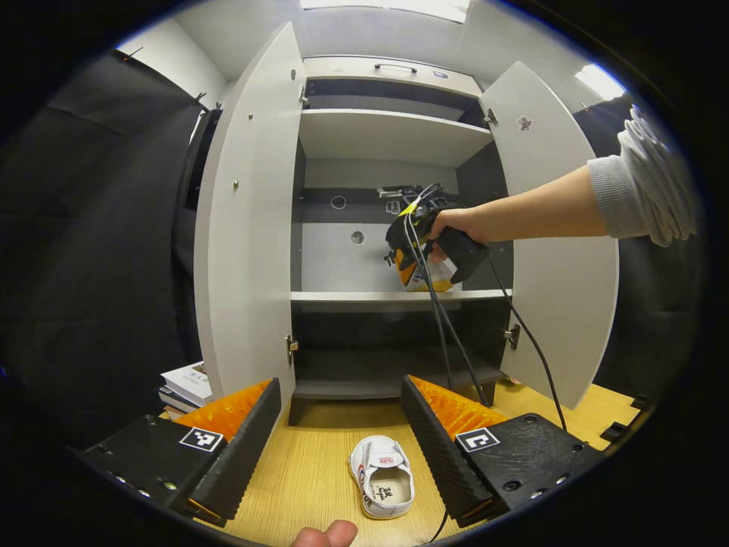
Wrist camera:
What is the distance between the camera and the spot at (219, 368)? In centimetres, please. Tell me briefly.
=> About 14.6 cm from the camera.
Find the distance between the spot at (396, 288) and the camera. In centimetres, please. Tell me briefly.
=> Roughly 68.2 cm.
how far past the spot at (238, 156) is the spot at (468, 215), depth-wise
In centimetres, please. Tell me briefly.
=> Around 11.3 cm deeper.
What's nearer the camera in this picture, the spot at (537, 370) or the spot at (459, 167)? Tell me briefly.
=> The spot at (537, 370), it seems.
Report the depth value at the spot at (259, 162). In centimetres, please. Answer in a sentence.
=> The depth is 22.9 cm.
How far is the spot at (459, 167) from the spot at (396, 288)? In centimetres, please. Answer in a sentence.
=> It comes to 47.7 cm.
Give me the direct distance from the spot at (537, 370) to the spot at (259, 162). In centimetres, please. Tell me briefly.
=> Somewhere around 55.2 cm.
